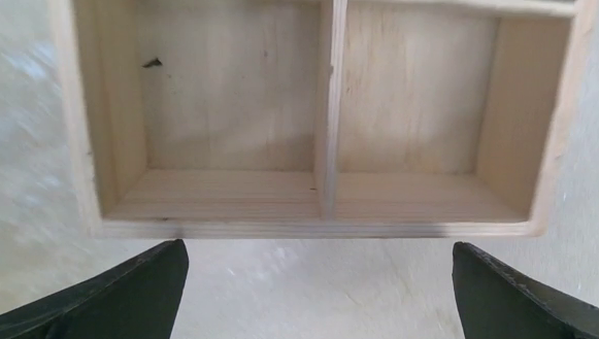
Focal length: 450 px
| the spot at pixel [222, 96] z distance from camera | 19.0 cm. |
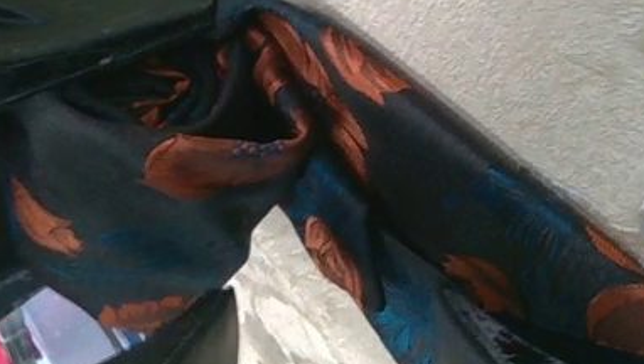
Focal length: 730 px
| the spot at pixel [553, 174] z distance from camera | 11.5 cm. |
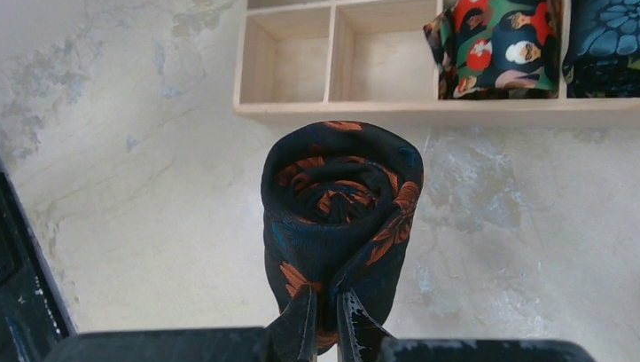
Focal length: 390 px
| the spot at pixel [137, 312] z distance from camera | 40.0 cm. |
